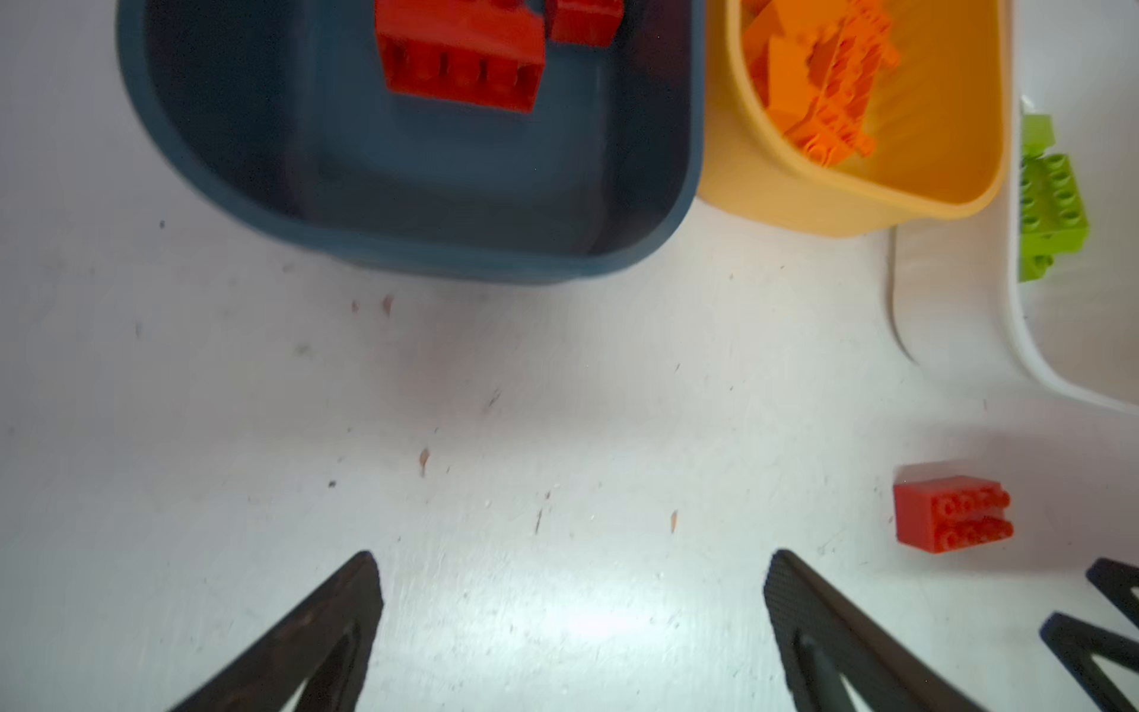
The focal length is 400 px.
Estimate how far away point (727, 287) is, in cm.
22.0
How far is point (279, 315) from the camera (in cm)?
15.9
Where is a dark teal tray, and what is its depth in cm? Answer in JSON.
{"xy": [432, 184], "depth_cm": 17.8}
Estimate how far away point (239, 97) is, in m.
0.13
